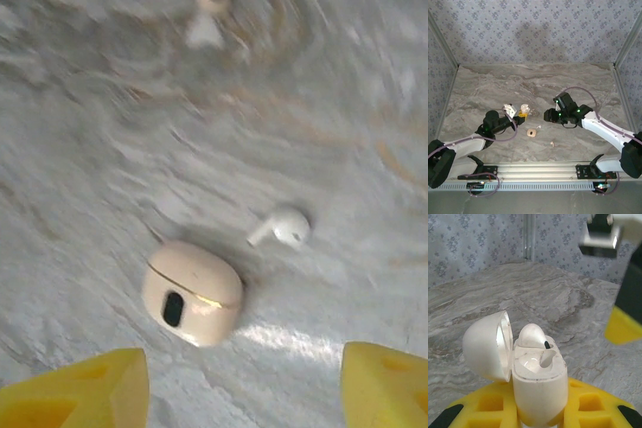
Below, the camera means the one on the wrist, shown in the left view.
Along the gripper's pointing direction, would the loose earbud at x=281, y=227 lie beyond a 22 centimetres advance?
No
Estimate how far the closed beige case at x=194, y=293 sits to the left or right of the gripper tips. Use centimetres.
2.2 left
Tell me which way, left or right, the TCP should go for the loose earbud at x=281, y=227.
right
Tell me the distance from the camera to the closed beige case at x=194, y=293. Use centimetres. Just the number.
21.8
